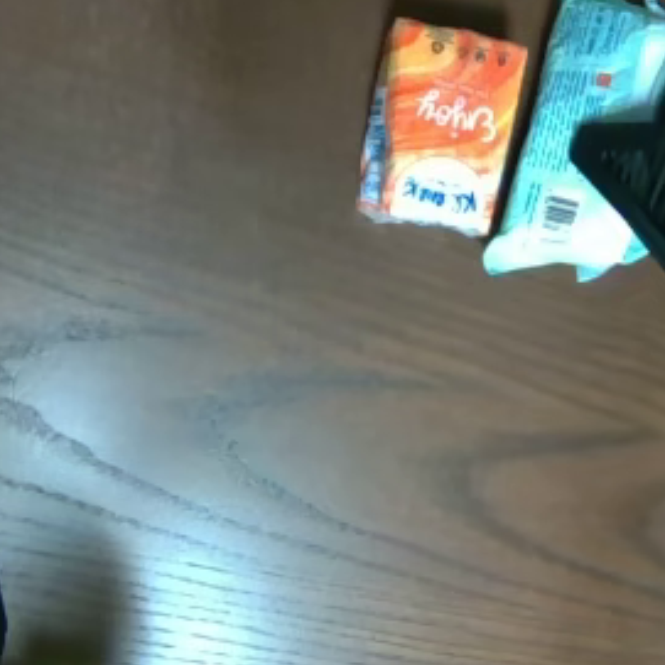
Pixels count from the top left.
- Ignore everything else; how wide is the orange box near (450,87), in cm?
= 5
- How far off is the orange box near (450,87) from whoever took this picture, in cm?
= 30
